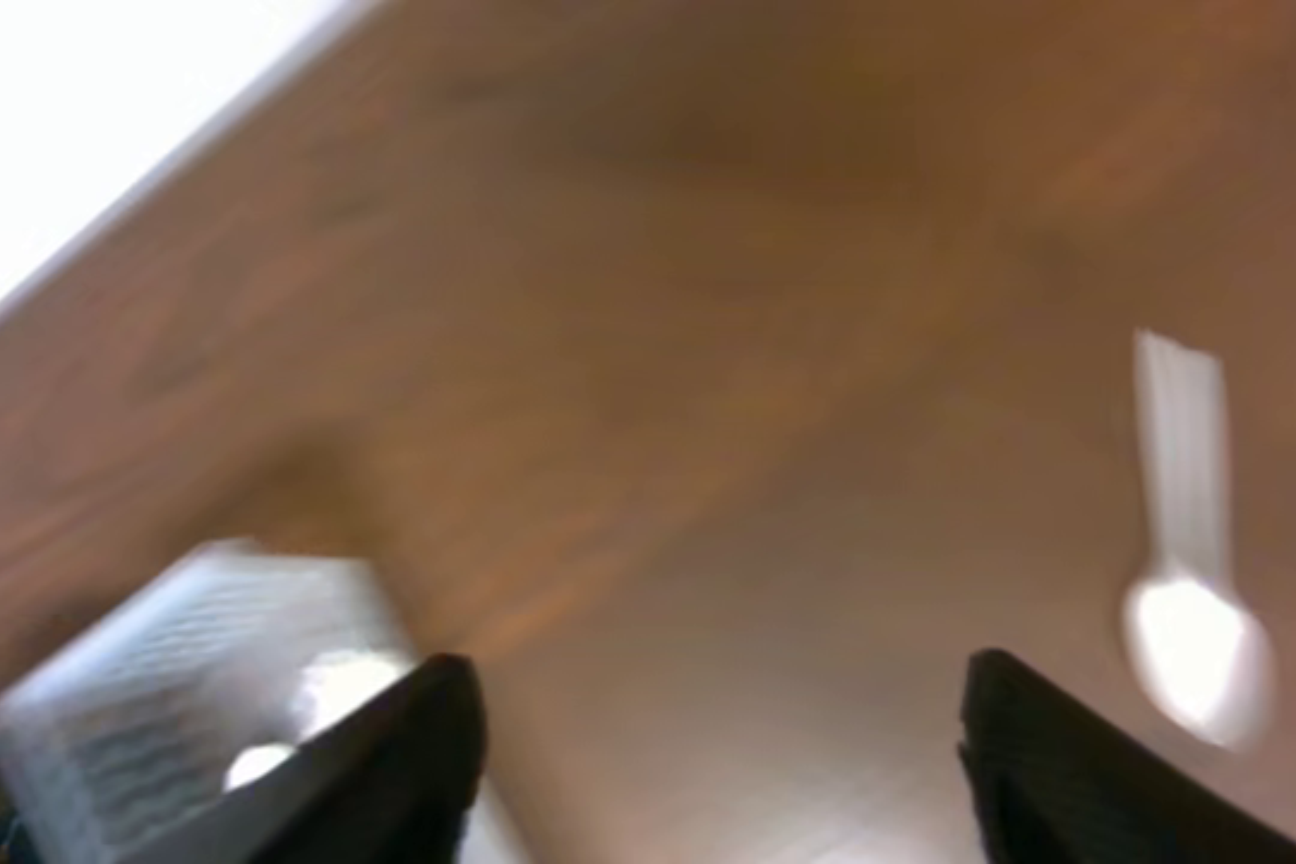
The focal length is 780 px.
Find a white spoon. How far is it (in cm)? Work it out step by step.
Location: (1198, 644)
Opposite edges: (1143, 332), (1215, 743)
Apparent size = √((1215 - 1143)² + (743 - 332)²) = 417 px
Actual size ≈ 18.1 cm
Distance = focal length · actual size / apparent size = 780 · 18.1 / 417 = 33.9 cm
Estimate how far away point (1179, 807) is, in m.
0.058
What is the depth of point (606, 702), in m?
0.376
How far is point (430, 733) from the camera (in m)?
0.085
